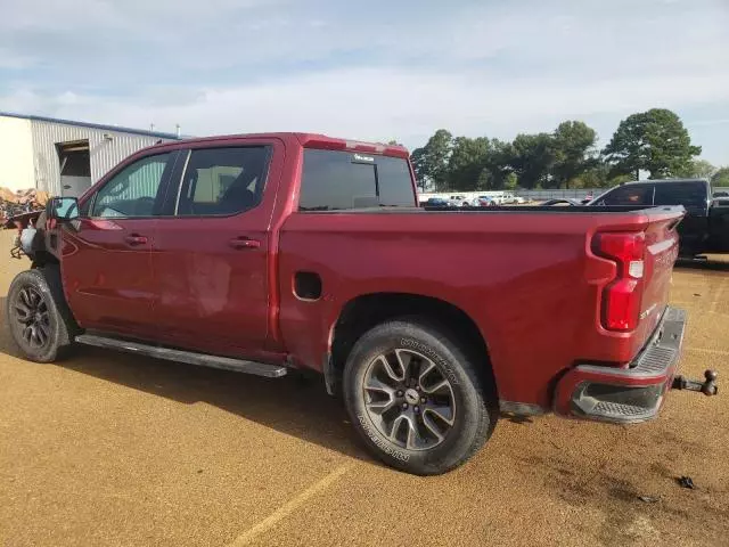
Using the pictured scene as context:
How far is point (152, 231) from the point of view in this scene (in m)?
4.32

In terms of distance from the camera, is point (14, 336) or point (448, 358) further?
point (14, 336)

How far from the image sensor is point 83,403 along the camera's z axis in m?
4.42

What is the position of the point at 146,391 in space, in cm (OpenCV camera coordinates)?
(-169, 92, 470)

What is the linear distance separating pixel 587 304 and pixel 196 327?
8.56 feet

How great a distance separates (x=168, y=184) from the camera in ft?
14.5

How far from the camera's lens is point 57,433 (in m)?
3.88

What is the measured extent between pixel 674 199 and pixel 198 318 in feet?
33.4

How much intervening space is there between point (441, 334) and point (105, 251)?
282 centimetres

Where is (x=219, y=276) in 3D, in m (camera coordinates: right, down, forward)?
(-0.95, 0.02, 3.95)

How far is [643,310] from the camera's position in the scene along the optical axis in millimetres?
2945

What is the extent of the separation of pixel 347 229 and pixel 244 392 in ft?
6.30

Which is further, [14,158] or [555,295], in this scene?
[14,158]

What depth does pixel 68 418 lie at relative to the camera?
4.13m

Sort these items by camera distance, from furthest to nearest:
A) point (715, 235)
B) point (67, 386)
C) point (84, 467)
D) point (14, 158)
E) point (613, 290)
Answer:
point (14, 158), point (715, 235), point (67, 386), point (84, 467), point (613, 290)

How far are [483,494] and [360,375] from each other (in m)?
0.90

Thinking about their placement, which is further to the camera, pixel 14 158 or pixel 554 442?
pixel 14 158

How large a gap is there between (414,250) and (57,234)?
3.45m

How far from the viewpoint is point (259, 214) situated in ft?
12.5

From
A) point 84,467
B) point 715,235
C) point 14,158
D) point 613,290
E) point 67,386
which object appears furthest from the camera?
point 14,158

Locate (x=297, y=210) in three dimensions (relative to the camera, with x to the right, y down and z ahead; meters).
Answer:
(-0.42, -0.40, 3.82)

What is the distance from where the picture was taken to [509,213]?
3002 millimetres

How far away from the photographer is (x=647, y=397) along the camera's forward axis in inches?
111
